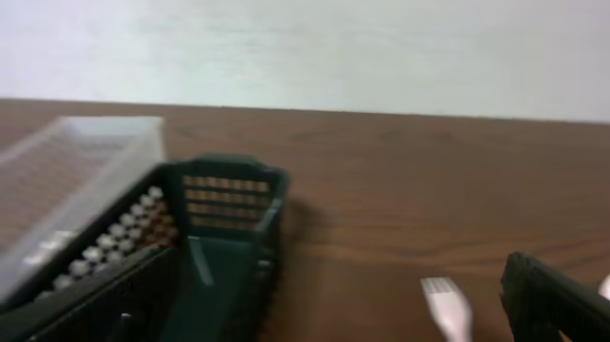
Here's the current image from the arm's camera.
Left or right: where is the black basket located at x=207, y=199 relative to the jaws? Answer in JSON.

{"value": "left"}

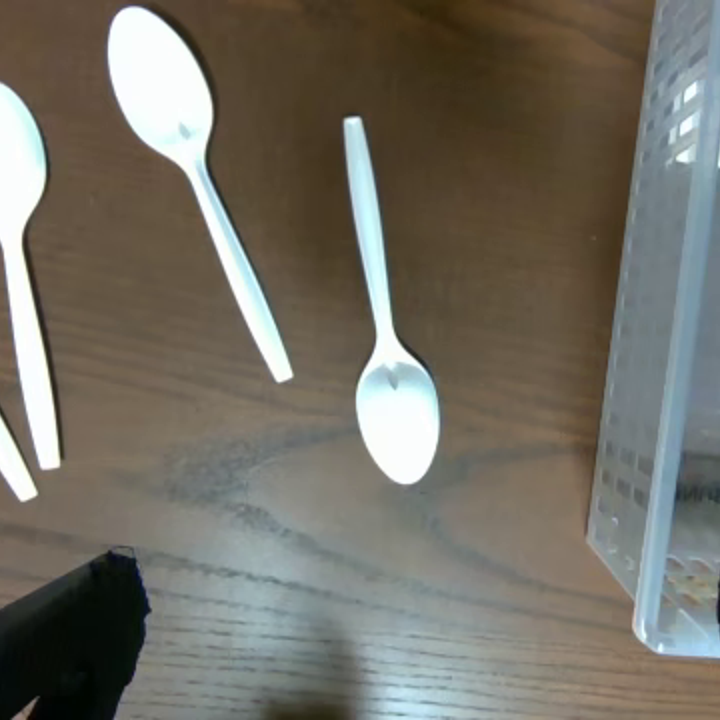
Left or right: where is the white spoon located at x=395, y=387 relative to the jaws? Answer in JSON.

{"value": "left"}

